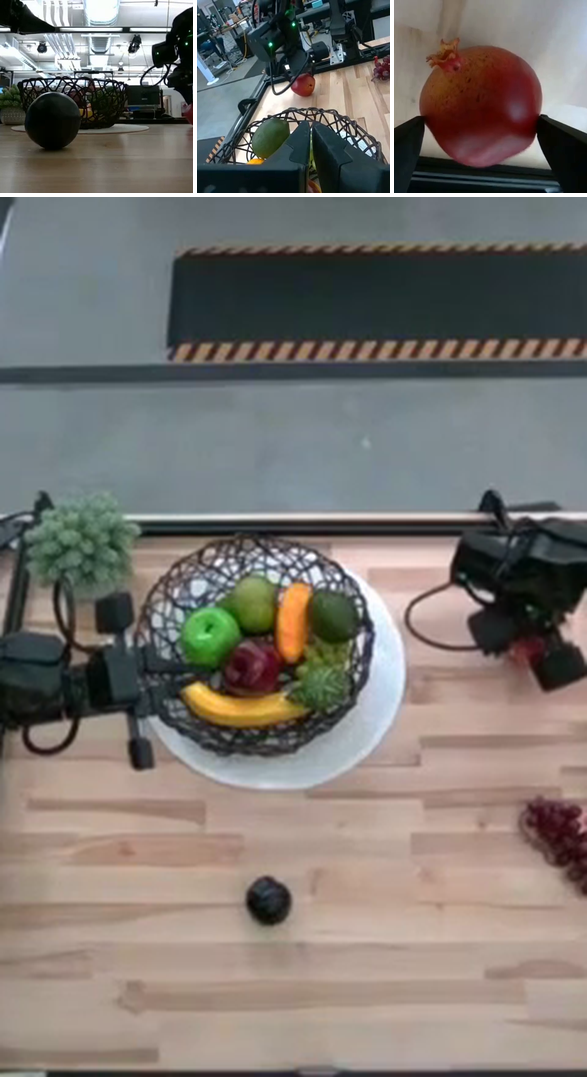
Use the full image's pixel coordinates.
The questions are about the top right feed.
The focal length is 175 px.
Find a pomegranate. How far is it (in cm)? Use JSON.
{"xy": [481, 104], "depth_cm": 9.0}
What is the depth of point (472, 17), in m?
0.13
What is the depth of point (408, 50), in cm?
13.9
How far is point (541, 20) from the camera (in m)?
0.14
